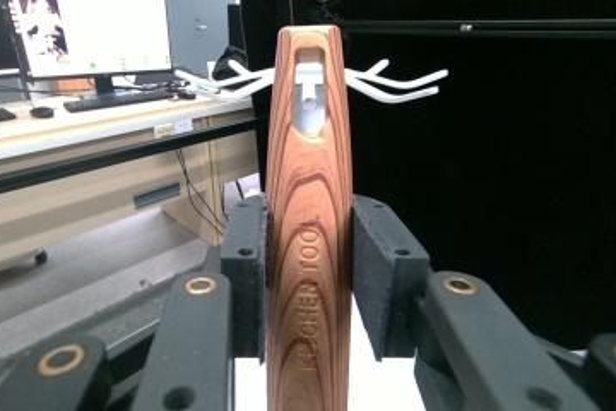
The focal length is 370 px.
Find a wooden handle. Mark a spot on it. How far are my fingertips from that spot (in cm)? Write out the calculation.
Where the fingertips would meet: at (300, 230), depth ~ 11.4 cm
Wooden handle: at (310, 156), depth ~ 9.6 cm
Ahead = object depth - fingertip depth = 9.6 - 11.4 = -1.8 cm
Right of the fingertips ~ 0.1 cm
Down from the fingertips ~ -2.0 cm
Total distance = sqrt(ahead**2 + right**2 + down**2) = sqrt((-1.8)**2 + 0.1**2 + (-2.0)**2) = 2.7 cm
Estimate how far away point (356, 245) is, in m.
0.096
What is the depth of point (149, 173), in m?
1.553
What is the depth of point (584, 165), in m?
0.913
